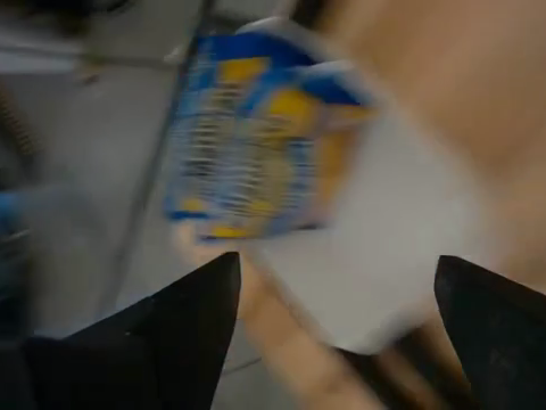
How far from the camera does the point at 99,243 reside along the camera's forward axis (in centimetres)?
272.9

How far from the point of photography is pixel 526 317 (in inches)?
2.51

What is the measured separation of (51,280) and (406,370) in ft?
13.098

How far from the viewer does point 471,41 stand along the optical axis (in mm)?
216

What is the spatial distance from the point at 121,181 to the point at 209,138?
2.240 meters

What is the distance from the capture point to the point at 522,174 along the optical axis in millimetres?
214

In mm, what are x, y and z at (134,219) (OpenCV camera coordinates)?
(-825, 87, 2312)

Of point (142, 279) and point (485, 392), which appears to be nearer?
point (485, 392)

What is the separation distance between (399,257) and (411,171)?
0.070 metres

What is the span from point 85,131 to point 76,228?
85.7 centimetres

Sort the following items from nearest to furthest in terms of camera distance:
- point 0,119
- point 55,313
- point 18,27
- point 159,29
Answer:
point 159,29 → point 18,27 → point 0,119 → point 55,313

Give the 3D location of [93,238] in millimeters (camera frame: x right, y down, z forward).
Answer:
(-1274, 242, 2769)

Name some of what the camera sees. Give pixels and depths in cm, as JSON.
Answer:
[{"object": "blue-yellow packet", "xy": [246, 130], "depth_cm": 21.9}]

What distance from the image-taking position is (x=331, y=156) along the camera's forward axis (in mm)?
251

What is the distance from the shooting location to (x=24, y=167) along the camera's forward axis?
10.792 feet

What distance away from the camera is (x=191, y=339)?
7.4 centimetres

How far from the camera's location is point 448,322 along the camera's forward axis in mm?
92

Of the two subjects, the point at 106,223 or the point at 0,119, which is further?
the point at 0,119
